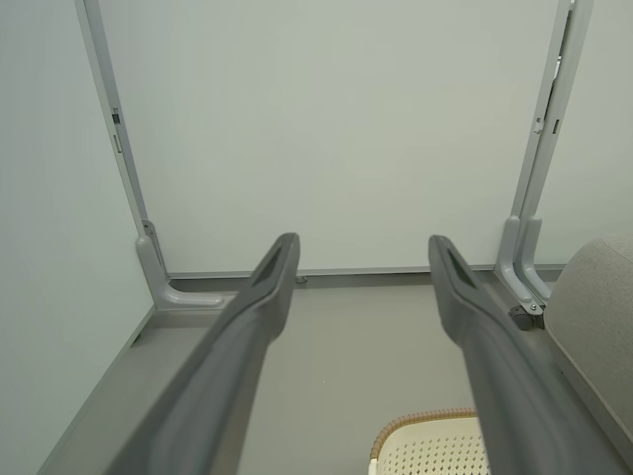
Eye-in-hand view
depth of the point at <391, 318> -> About 83.6 centimetres from the camera.
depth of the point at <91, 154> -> About 59.1 centimetres from the camera.
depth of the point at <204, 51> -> About 67.1 centimetres from the camera.
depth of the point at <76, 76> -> About 54.7 centimetres from the camera.
